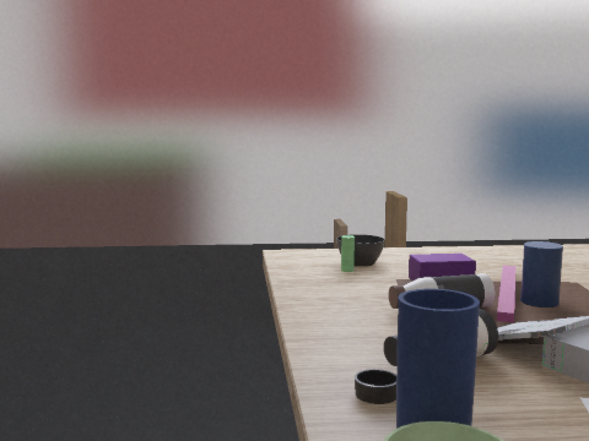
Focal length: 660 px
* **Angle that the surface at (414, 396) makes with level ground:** 89°
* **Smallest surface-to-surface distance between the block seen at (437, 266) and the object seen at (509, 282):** 4 cm
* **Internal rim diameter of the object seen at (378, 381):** 4 cm
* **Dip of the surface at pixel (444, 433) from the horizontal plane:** 63°
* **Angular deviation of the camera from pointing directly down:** 81°
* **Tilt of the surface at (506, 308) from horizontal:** 2°
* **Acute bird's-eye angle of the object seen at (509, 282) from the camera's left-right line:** 71°
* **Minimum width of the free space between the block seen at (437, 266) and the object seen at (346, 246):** 9 cm
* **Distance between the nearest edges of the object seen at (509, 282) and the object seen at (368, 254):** 20 cm
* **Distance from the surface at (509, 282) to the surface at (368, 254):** 24 cm
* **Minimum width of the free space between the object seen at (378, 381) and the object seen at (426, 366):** 3 cm
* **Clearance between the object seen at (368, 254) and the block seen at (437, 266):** 8 cm
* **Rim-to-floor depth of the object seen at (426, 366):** 11 cm
